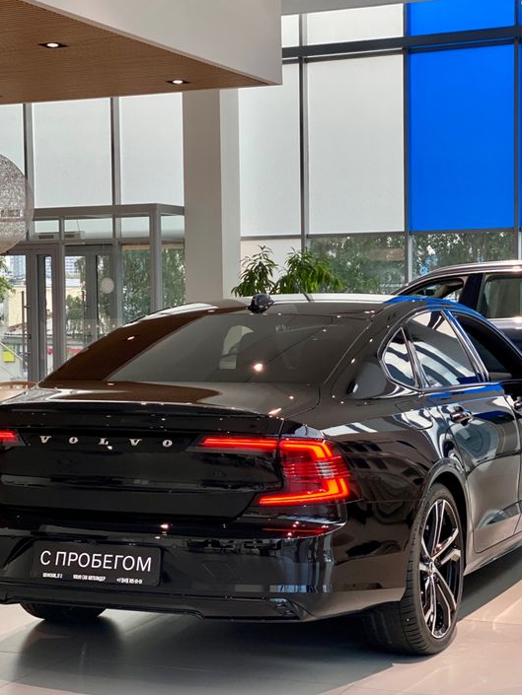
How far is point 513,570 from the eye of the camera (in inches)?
231

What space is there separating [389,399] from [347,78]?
42.7 feet

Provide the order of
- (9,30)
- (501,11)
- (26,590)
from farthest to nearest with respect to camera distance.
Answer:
(501,11) > (9,30) > (26,590)

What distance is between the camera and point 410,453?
429 cm

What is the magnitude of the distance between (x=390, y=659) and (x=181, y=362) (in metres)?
1.31

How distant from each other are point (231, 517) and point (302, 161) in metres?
13.5

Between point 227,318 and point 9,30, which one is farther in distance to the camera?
point 9,30

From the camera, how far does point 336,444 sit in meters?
3.98

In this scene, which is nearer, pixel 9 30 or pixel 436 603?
pixel 436 603

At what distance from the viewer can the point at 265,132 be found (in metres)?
17.2

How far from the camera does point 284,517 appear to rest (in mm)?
3875

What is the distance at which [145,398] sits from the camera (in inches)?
163

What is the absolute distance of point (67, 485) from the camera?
4.10 meters

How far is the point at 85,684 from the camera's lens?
4189mm

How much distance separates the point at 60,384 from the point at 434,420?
4.49 feet

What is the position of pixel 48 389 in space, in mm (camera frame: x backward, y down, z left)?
(-4503, 152, 760)

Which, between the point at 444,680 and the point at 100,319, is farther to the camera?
the point at 100,319

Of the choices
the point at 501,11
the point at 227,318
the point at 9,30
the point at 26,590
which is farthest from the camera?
the point at 501,11

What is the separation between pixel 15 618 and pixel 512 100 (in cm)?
1245

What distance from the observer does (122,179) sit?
1719 centimetres

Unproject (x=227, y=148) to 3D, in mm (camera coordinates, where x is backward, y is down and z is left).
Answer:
(-12379, -1969, 331)

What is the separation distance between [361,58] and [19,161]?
5.07 meters

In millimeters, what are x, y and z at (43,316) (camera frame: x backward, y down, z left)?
(-16907, -412, 2920)
